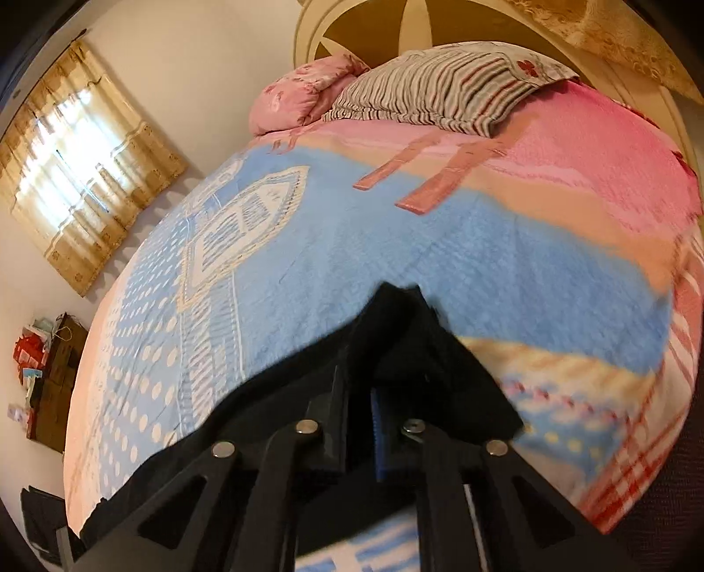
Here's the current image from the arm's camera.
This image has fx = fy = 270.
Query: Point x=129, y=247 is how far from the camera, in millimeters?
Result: Roughly 1681 mm.
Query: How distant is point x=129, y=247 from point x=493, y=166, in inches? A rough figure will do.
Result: Roughly 101 in.
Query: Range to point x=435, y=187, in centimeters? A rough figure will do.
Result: Roughly 23 cm.
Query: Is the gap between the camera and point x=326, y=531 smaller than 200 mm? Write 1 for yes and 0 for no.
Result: 1
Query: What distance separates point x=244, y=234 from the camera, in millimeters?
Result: Roughly 434 mm.
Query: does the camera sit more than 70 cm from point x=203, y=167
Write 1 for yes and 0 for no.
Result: 1
